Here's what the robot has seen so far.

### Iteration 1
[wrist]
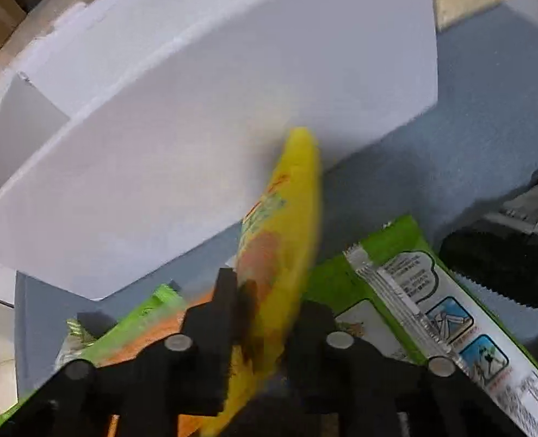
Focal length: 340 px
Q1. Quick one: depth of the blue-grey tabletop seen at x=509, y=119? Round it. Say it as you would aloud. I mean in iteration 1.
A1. sixteen centimetres

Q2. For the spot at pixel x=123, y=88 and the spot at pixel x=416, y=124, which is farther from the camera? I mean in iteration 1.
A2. the spot at pixel x=416, y=124


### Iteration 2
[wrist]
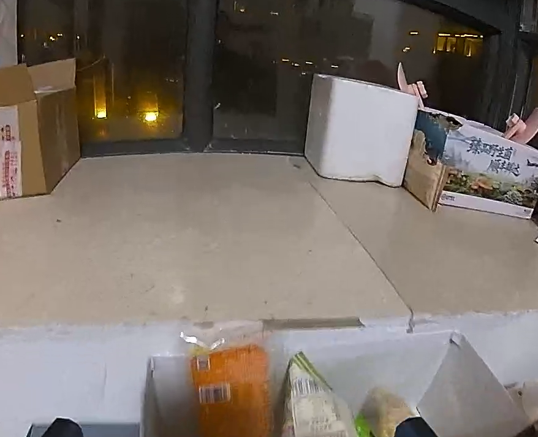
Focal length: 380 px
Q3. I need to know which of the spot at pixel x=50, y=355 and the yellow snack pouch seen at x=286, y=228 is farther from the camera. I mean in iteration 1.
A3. the spot at pixel x=50, y=355

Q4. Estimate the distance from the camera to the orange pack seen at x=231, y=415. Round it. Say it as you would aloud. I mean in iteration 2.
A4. twenty-five centimetres

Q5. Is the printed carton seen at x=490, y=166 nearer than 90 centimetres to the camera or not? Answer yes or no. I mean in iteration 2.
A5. yes

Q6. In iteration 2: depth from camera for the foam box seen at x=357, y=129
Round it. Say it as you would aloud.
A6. sixty-three centimetres

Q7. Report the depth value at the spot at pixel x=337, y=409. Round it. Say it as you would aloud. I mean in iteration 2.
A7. twenty-five centimetres

